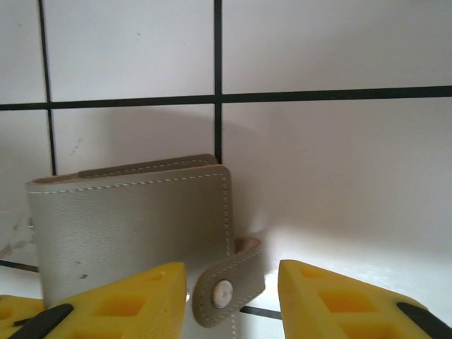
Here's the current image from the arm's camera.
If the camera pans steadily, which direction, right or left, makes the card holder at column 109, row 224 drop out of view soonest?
right
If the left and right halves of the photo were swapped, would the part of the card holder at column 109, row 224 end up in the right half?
yes
